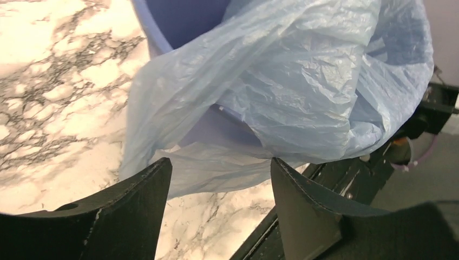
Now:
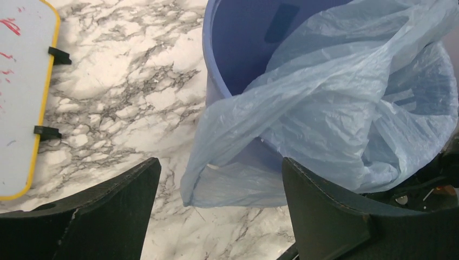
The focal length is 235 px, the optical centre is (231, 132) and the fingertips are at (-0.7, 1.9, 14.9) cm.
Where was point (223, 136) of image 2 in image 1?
[164, 108]
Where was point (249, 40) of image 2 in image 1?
out of view
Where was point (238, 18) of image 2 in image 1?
out of view
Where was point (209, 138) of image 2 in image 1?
[146, 113]
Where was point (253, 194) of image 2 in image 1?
[218, 176]
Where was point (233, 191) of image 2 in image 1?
[194, 176]
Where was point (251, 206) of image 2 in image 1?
[218, 190]
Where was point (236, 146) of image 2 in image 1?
[187, 120]
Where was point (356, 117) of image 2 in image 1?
[342, 66]
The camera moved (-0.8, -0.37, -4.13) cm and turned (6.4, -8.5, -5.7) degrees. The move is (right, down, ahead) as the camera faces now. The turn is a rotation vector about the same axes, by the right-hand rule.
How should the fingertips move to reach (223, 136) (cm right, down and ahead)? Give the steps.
In image 1: (164, 108)
Lens distortion: small
With the camera's turn undone = (164, 108) rotated by (-6.4, 8.5, 5.7) degrees = (202, 130)
Parallax in x = 202 − 223 = -21 px
Pixels from centre = 202 − 231 = -29 px
Depth = (focal length × move right − pixels from centre × move ahead) / parallax = (235 × (-0.8) − (-29) × (-4.13)) / (-21) = (-188 − 119.77) / (-21) = -307.77 / (-21) = 14.7 cm
Right of the camera = (x − centre x) × depth / focal length = (223 − 231) × 14.7 / 235 = -0.5 cm
Down from the camera = (y − centre y) × depth / focal length = (136 − 132) × 14.7 / 235 = 0.3 cm
From the fingertips = (right, down, depth) − fingertips = (-0.5, 0.3, 14.7) − (-0.7, 1.9, 14.9) = (0.2, -1.6, -0.2) cm
Between the fingers? maybe
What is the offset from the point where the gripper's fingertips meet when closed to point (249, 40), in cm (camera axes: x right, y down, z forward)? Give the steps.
In image 1: out of view, so can't triangulate
Depth ≈ 32.4 cm
Right of the camera = (x − centre x) × depth / focal length = (249 − 231) × 32.4 / 235 = 2.5 cm
Down from the camera = (y − centre y) × depth / focal length = (40 − 132) × 32.4 / 235 = -12.7 cm
From the fingertips = (right, down, depth) − fingertips = (2.5, -12.7, 32.4) − (-0.7, 1.9, 14.9) = (3.2, -14.6, 17.5) cm
Between the fingers? no
